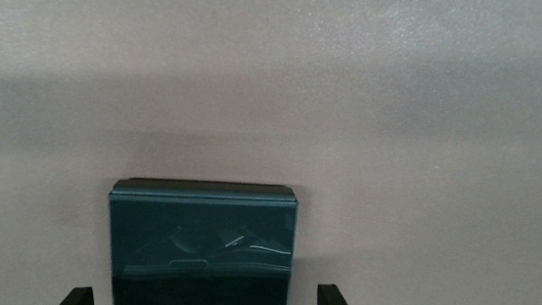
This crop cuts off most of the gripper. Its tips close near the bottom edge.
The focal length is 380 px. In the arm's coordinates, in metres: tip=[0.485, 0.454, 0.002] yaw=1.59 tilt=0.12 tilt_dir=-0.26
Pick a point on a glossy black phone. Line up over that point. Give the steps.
Glossy black phone: pixel (202, 251)
Where the gripper would land: (206, 292)
Gap right in the picture ~ 0.001 m
Gap up in the picture ~ 0.028 m
Picture right, in the arm's axes = (cos(yaw), sin(yaw)) = (cos(1.59), sin(1.59)) = (-0.019, 1.000)
Picture up, in the arm's axes = (-sin(yaw), cos(yaw)) = (-1.000, -0.019)
Move = gap right * picture right + gap up * picture up = 0.001 * (-0.019, 1.000) + 0.028 * (-1.000, -0.019) = (-0.028, 0.000) m
New position = tip + move = (0.485, 0.454) + (-0.028, 0.000) = (0.457, 0.454) m
Length of the move = sqrt((-0.028)**2 + 0.000**2) = 0.028 m
Lined up already (within 0.02 m)? 0.028 >= 0.02, so no
